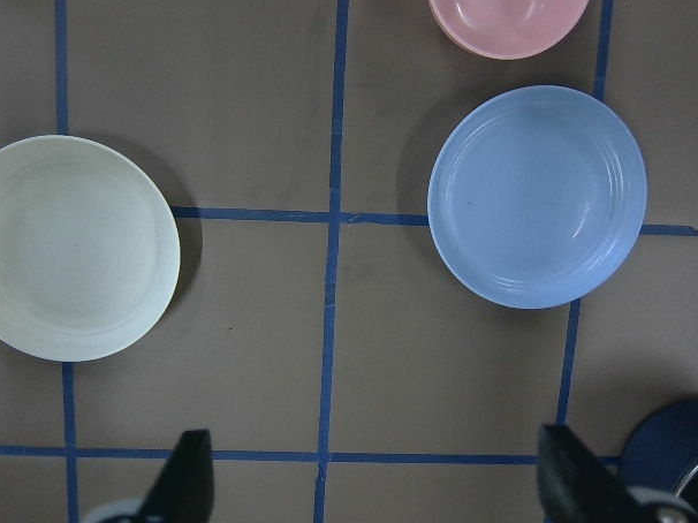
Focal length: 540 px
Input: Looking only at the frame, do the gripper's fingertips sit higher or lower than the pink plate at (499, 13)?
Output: lower
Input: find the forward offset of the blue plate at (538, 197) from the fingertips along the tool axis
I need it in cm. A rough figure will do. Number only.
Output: 35
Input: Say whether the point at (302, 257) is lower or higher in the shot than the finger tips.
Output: higher
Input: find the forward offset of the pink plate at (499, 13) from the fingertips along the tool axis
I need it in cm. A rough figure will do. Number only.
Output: 34
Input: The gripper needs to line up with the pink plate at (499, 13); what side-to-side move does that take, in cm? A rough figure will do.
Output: 13 right
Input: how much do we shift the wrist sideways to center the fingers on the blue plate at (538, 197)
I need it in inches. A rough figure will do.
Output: 7 right
